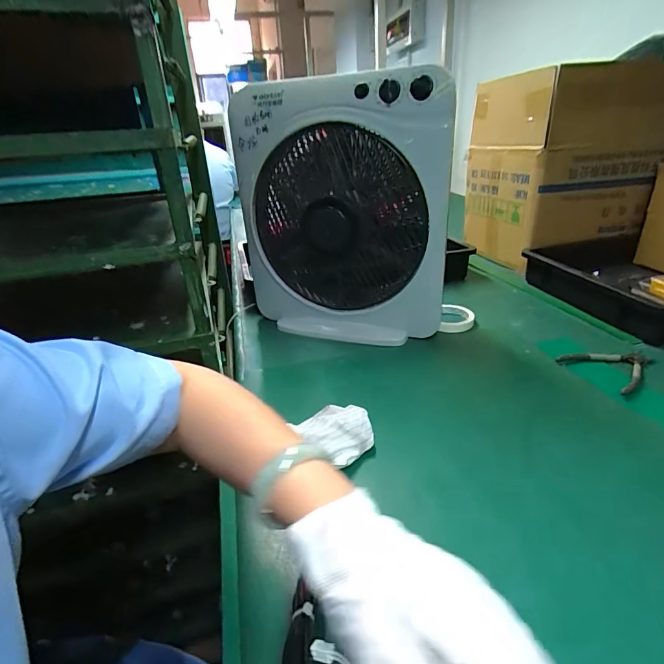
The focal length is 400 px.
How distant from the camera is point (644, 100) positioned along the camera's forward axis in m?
0.869

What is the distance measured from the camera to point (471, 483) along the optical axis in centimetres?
45.9

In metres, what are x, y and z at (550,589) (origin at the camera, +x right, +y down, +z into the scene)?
(0.183, 0.215, 0.339)

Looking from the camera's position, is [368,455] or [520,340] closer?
[368,455]

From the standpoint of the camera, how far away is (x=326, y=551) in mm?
239

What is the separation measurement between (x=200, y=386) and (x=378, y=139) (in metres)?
0.473

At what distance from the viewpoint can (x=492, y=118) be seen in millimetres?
1001

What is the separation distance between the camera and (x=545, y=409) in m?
0.551

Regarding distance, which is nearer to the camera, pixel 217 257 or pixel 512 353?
pixel 512 353

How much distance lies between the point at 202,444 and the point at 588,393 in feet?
1.714

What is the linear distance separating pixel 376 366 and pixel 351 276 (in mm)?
186

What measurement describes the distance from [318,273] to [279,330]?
0.444 feet

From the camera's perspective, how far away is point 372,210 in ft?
2.116

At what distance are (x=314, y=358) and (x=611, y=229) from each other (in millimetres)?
814

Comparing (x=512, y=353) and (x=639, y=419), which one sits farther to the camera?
(x=512, y=353)

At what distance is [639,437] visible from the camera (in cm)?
49.3

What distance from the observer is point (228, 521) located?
1.325 ft

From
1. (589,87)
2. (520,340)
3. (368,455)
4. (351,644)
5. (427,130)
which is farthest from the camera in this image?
(589,87)

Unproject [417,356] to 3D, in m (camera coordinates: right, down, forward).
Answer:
(0.143, 0.041, 0.677)

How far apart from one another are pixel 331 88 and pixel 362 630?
627 mm

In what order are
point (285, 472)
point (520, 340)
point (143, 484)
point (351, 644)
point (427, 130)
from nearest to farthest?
point (351, 644), point (285, 472), point (427, 130), point (143, 484), point (520, 340)

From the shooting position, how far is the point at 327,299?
779mm

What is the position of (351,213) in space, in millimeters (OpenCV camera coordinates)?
(31, -191, 651)
